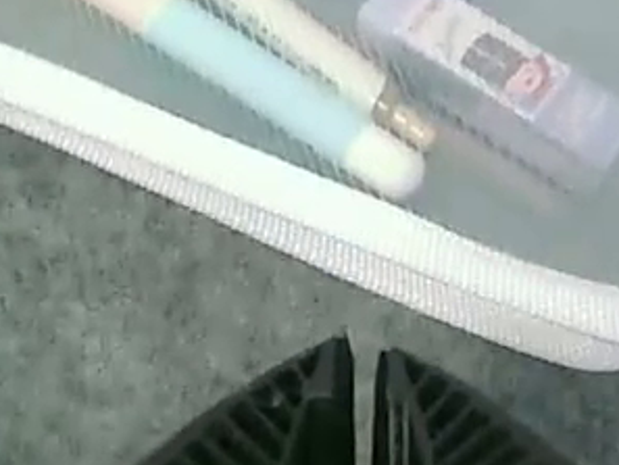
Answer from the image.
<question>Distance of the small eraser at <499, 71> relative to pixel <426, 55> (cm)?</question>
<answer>1.7 centimetres.</answer>
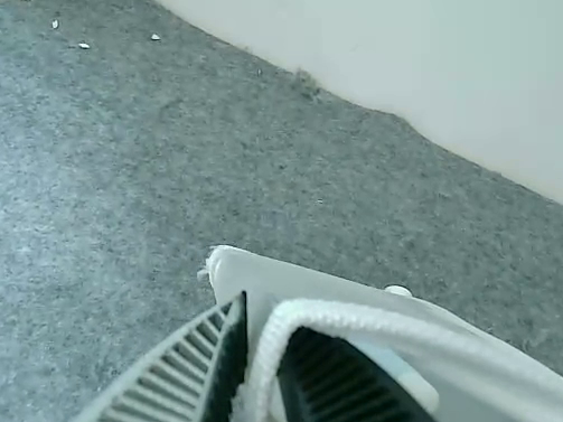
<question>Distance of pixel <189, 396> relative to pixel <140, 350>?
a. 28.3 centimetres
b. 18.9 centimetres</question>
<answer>b</answer>
